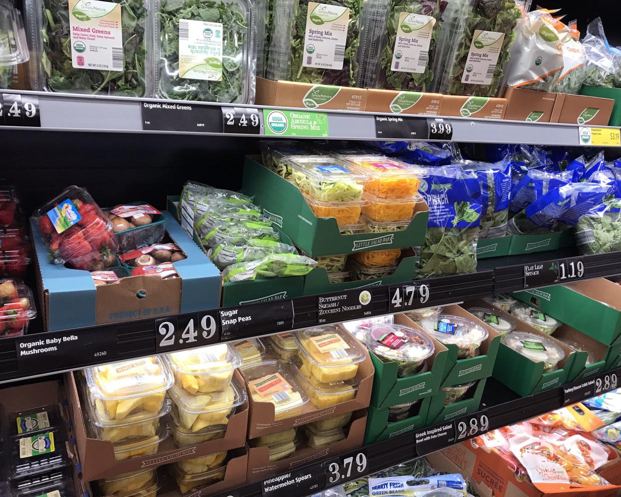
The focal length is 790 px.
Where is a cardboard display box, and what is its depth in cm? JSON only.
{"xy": [320, 227], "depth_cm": 137.7}
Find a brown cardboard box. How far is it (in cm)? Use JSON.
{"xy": [166, 448], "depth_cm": 136.8}
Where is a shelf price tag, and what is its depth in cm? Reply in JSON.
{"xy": [186, 331], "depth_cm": 126.2}
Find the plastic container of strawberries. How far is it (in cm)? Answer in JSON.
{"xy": [77, 231], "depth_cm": 132.9}
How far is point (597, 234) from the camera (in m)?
1.81
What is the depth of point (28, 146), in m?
1.50
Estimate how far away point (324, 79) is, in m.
1.44
